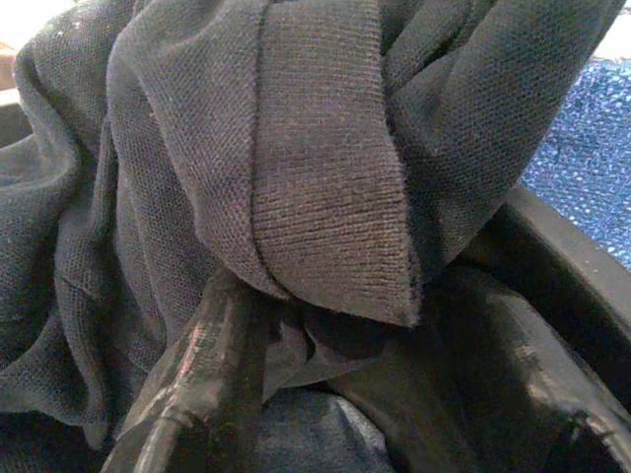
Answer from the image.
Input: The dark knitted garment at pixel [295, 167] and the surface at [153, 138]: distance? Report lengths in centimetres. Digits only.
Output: 3.8
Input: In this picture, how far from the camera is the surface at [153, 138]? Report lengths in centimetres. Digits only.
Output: 8.3
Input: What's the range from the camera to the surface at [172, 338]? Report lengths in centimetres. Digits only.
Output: 9.8
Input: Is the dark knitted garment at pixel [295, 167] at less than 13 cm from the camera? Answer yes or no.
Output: Yes
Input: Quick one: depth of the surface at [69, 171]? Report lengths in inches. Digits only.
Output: 4.1
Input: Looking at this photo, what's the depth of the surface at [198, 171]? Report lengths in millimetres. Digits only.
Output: 67
